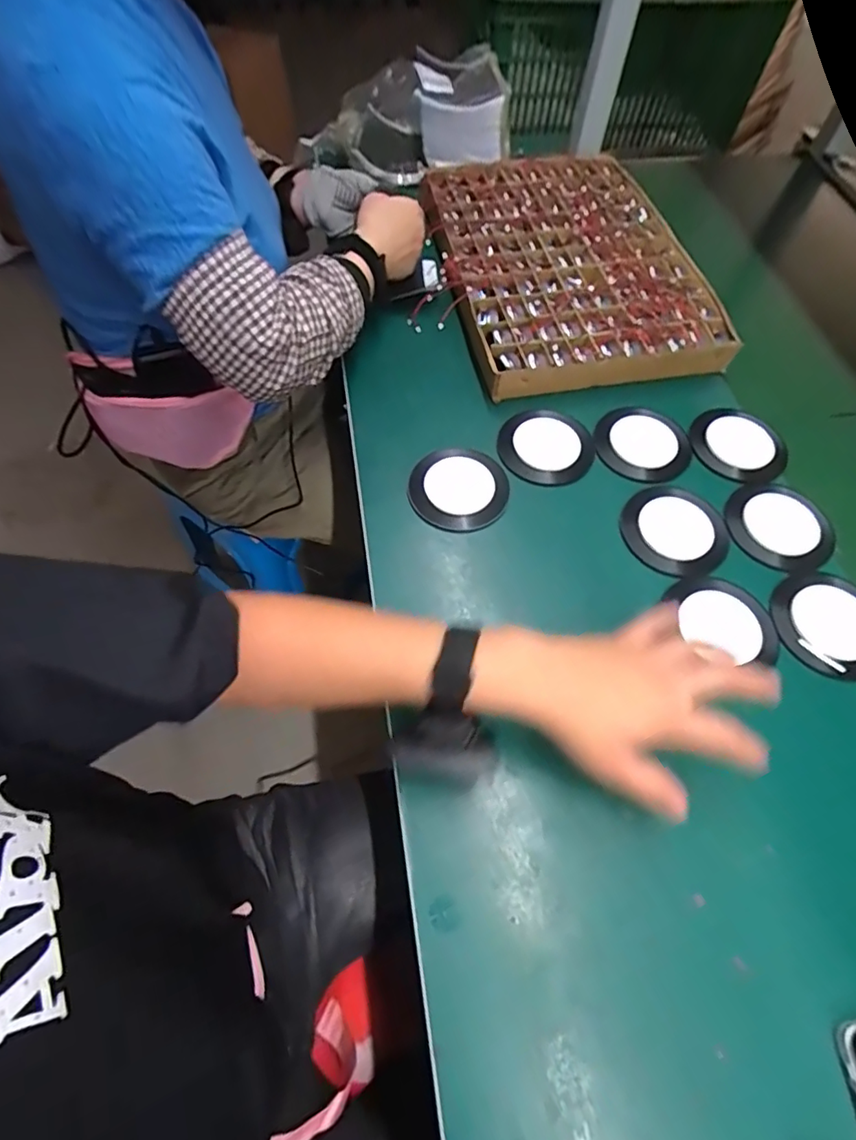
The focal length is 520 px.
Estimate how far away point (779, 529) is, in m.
0.497
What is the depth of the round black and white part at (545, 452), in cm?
54.4
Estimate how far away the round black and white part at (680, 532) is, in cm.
50.1
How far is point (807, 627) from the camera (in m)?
0.444
